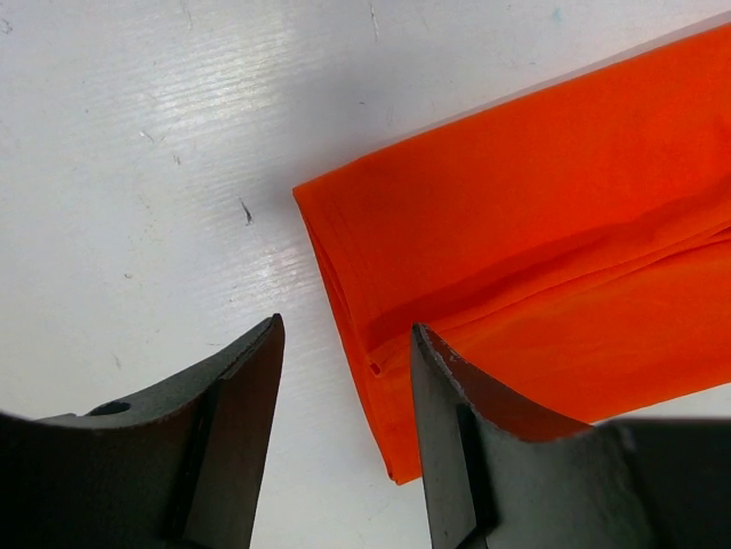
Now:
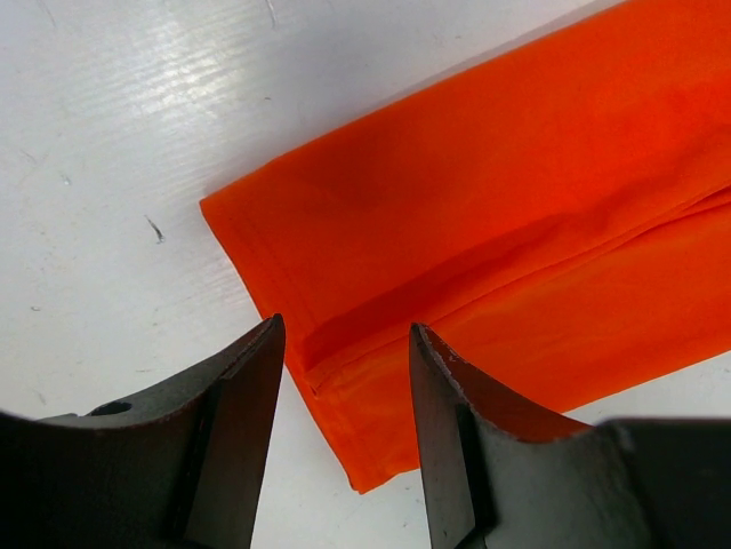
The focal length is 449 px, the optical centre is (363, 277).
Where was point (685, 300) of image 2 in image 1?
[716, 321]
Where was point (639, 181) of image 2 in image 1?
[681, 204]
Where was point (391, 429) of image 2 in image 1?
hidden
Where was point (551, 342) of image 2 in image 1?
[589, 350]
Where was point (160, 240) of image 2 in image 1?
[249, 222]
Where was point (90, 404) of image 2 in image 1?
[160, 372]
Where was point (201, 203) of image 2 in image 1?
[294, 190]
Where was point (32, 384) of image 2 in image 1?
[112, 348]
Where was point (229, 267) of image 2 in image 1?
[307, 252]
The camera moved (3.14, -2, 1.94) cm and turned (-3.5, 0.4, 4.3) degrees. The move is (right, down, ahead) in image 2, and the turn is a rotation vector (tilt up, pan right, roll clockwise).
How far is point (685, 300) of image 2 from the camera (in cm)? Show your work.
Match in image 1: (716, 321)
Lens distortion: small
Without the rotation = (716, 321) rotated by (3.5, -0.4, -4.3) degrees = (711, 267)
Parallax in y = 267 − 300 = -33 px
Pixels from centre = 267 − 277 = -10 px
Depth = (focal length × move down − pixels from centre × move ahead) ÷ parallax = (449 × (-2) − (-10) × 1.94) ÷ (-33) = (-898 − (-19.4)) ÷ (-33) = -878.6 ÷ (-33) = 26.6 cm
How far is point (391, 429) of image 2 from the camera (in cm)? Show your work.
Match in image 1: hidden, so can't triangulate
Estimated depth ≈ 26.2 cm
